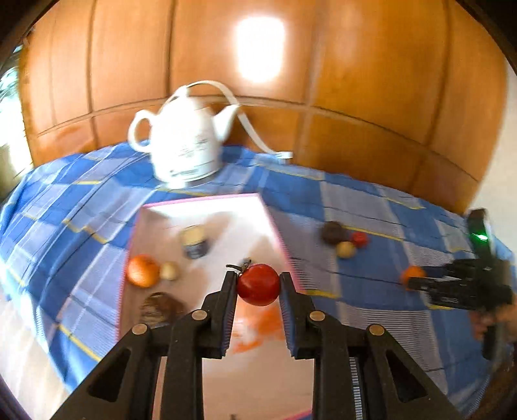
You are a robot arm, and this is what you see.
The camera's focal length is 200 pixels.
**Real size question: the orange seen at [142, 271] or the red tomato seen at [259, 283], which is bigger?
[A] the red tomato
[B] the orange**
[B]

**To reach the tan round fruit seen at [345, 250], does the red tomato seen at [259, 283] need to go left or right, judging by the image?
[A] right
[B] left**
[A]

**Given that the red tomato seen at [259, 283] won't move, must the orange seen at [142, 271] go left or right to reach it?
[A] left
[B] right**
[B]

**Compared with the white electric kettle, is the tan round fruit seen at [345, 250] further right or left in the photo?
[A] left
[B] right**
[B]

